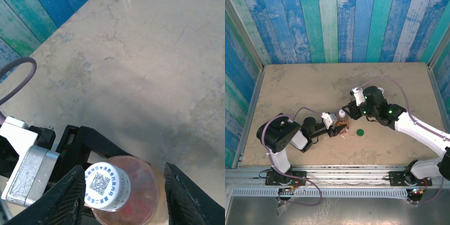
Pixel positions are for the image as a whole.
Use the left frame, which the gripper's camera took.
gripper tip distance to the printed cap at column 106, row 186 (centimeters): 2.9
